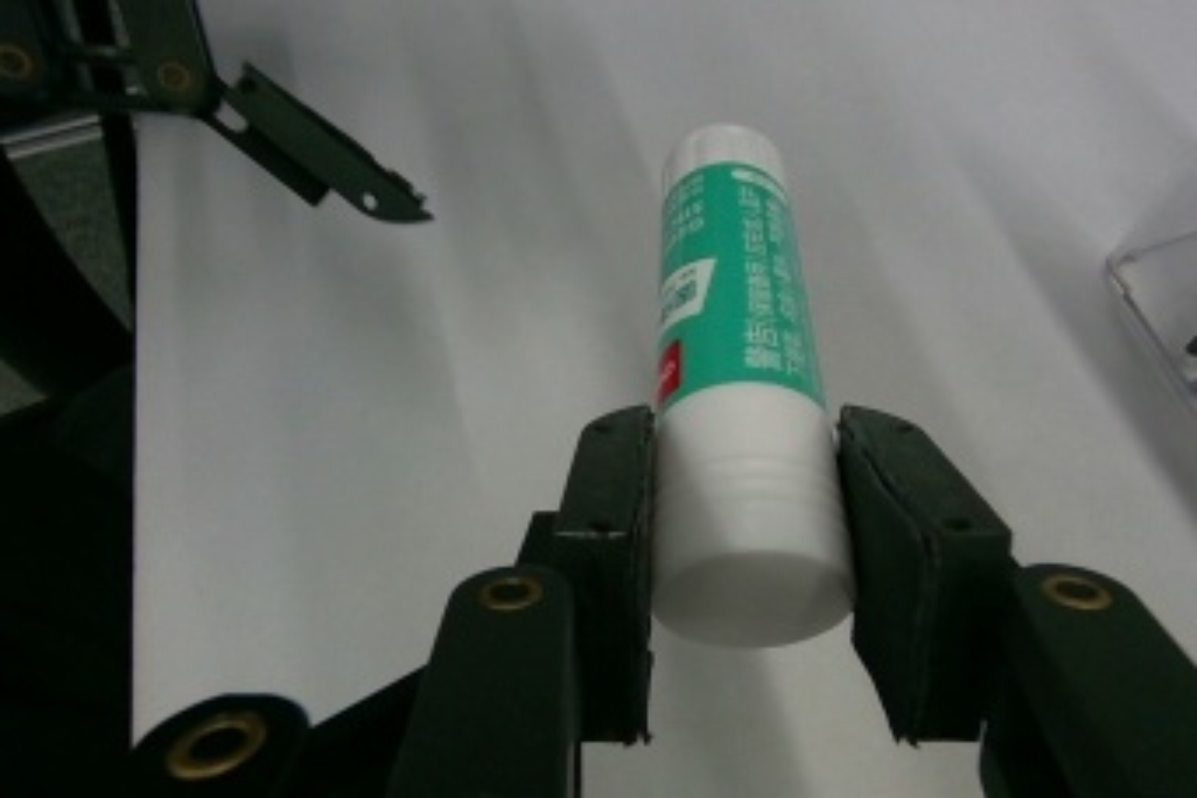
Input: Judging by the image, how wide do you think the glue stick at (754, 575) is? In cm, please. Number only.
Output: 1.9
